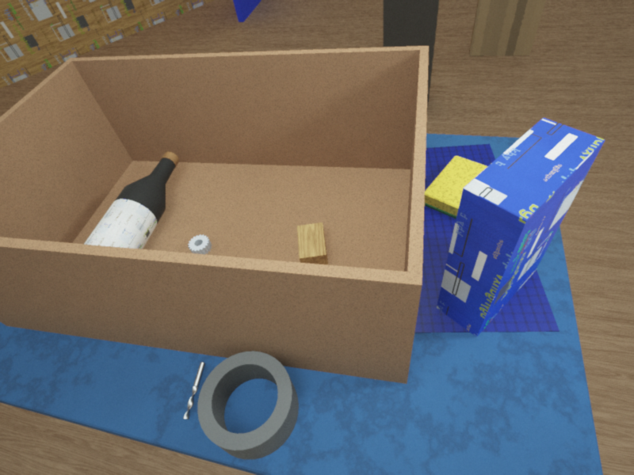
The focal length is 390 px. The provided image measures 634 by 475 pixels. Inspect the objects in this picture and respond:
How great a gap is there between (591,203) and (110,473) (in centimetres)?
189.5

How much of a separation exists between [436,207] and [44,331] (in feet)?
2.077

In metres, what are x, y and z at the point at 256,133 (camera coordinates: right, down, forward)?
(-0.111, -0.190, 0.715)

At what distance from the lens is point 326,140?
698 mm

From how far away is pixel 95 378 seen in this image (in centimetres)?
52.8

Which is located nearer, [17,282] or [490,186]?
[490,186]

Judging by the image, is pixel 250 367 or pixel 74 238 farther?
pixel 74 238

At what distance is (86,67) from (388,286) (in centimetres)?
66.6

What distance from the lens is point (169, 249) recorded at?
2.158 feet

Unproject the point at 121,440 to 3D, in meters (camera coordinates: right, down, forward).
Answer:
(-0.586, 0.610, 1.176)

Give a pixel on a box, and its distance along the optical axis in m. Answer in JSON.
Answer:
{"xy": [512, 220], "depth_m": 0.342}

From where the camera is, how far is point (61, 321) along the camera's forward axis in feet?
1.763

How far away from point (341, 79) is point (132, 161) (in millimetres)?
494

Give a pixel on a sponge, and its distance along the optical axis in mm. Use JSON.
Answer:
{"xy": [451, 185], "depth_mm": 640}

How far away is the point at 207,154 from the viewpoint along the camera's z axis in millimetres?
780

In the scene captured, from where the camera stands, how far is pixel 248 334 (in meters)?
0.448

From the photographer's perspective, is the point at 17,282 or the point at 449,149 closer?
the point at 17,282

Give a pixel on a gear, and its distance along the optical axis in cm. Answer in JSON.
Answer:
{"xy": [200, 245], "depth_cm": 65.3}

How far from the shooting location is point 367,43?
263.0 cm

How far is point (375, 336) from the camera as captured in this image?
0.390m
